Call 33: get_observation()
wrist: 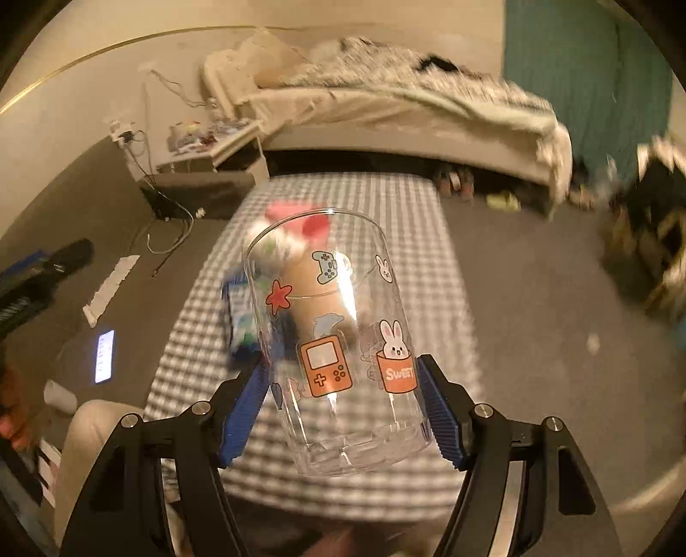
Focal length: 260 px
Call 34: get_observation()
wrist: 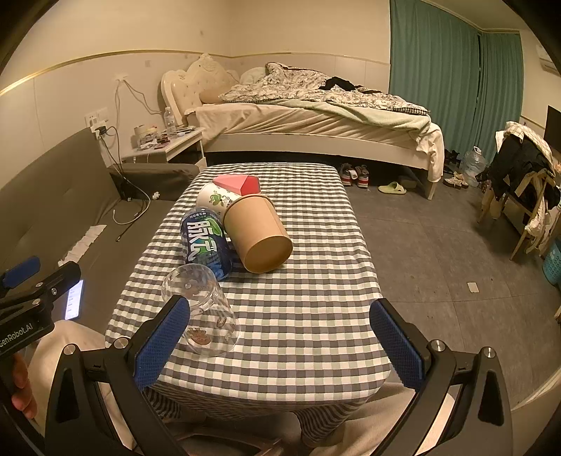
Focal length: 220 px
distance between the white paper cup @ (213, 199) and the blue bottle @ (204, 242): 12.0 cm
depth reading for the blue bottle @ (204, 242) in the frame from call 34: 27.0 cm
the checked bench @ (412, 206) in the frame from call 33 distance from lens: 46.8 cm
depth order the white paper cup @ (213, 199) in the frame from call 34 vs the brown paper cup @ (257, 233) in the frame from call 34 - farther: the white paper cup
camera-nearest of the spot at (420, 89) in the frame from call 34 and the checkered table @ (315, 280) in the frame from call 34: the checkered table @ (315, 280) in the frame from call 34
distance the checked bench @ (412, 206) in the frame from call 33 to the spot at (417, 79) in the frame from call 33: 115.7 cm
